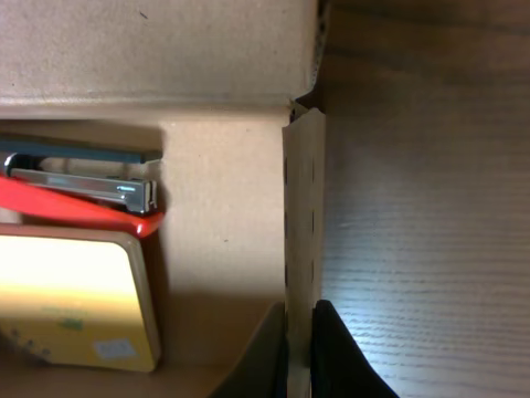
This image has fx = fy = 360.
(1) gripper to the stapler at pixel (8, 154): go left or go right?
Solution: Left, as far as I can tell.
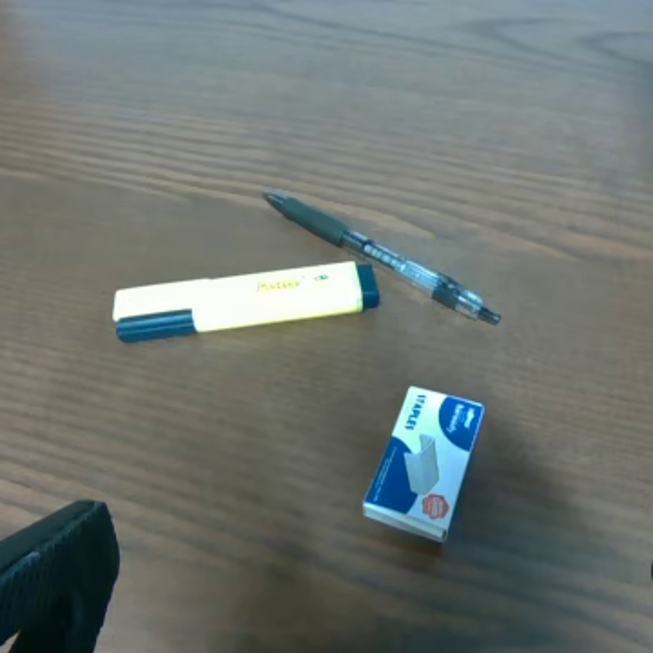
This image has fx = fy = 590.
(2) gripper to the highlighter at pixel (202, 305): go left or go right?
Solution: Left, as far as I can tell.
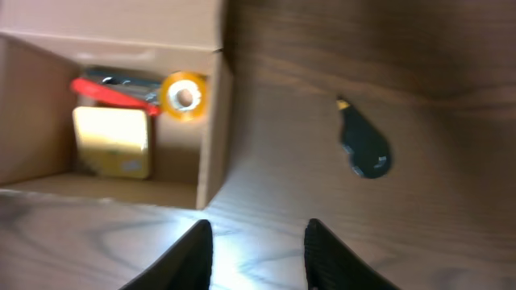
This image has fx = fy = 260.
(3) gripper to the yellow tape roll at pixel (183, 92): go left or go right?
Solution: Left, as far as I can tell.
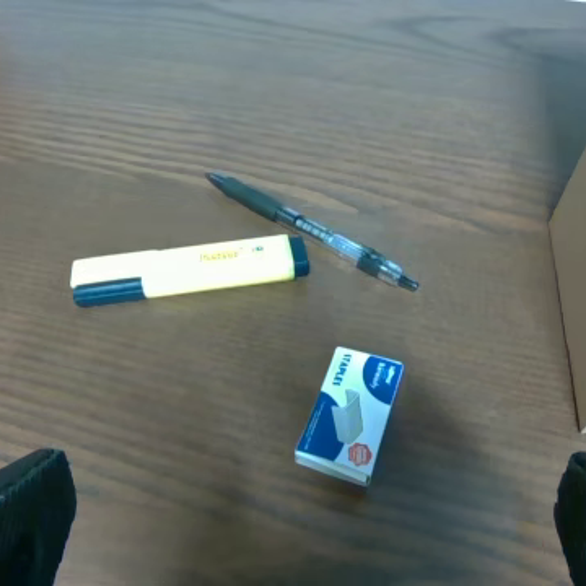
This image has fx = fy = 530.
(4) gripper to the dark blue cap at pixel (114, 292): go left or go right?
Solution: Left, as far as I can tell.
